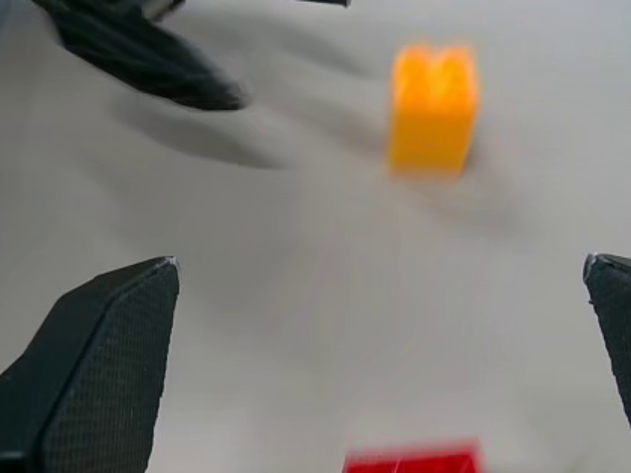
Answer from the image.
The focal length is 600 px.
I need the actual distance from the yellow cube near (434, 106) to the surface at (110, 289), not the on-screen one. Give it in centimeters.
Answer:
15.9 cm
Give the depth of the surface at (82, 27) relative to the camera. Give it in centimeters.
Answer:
19.7 cm
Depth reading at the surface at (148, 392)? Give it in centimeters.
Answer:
8.6 cm
